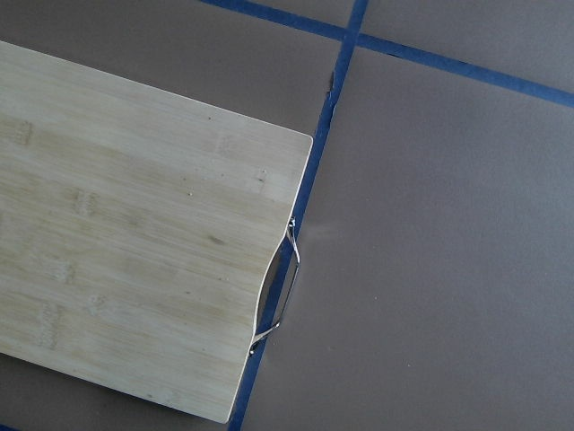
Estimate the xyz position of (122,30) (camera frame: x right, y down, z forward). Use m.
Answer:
(-0.133, -0.148, 0.333)

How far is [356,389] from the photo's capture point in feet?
1.13

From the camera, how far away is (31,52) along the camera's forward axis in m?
0.33

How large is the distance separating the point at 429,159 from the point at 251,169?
5.56 inches

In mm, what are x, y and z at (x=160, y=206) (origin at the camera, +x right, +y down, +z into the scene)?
(-102, -6, 329)

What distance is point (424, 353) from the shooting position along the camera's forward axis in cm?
34.0

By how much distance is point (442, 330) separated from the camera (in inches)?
13.31

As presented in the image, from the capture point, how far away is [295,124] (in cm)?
33.2

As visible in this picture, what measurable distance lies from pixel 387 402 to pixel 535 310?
0.465 feet

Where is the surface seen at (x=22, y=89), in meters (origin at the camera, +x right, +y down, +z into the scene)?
(-0.212, -0.100, 0.330)

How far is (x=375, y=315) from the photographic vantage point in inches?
13.36

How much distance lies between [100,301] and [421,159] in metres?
0.28

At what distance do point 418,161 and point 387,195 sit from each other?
36 millimetres

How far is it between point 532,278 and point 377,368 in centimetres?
14.5

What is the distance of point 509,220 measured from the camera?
0.33 metres

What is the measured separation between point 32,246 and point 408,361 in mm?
320

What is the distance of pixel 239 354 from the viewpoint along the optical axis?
0.33 metres

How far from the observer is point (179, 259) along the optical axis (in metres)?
0.33
